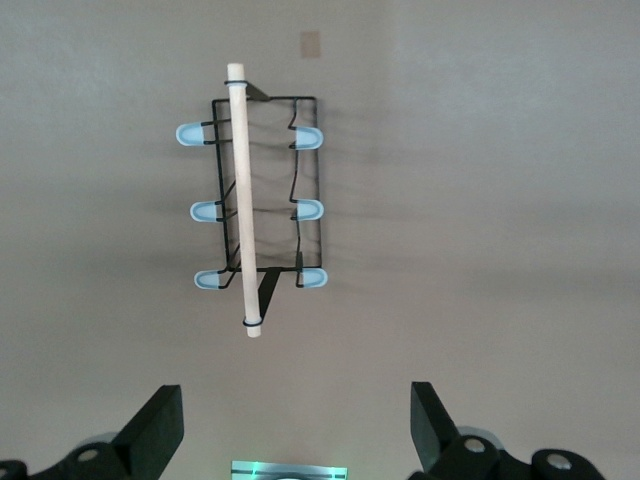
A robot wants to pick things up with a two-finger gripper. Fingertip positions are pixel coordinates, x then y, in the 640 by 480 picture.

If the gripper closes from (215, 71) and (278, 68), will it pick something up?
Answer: No

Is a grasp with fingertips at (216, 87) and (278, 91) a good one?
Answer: No

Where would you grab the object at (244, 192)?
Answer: [[233, 208], [267, 208]]

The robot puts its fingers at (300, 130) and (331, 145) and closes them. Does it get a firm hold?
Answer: No

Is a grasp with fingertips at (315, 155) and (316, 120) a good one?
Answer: Yes

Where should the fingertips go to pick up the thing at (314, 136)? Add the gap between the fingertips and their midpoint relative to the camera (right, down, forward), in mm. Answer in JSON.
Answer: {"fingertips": [[306, 116], [307, 158]], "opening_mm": 40, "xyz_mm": [-16, -105, 383]}

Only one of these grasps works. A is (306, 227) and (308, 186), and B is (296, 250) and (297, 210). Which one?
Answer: A

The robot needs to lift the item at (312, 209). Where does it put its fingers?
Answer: [[307, 188], [308, 224]]

